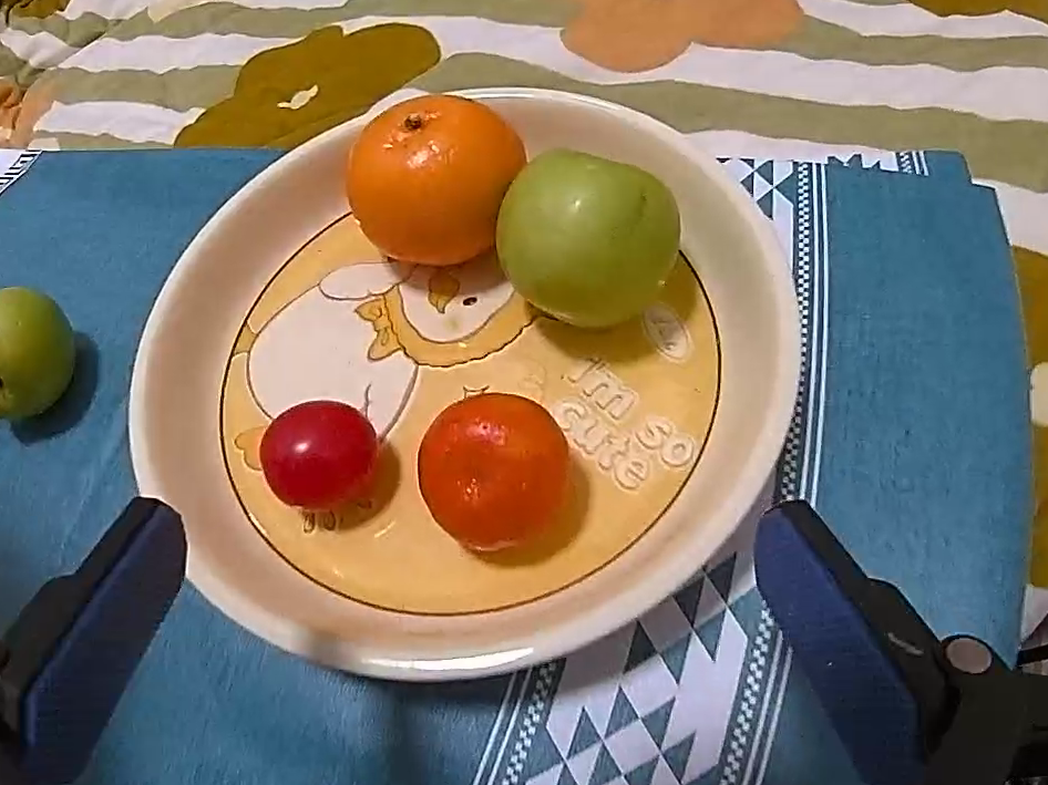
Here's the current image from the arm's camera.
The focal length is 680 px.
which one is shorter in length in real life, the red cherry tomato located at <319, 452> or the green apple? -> red cherry tomato
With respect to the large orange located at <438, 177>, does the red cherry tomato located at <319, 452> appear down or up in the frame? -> down
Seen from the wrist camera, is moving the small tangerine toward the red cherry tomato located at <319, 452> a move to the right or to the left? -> left
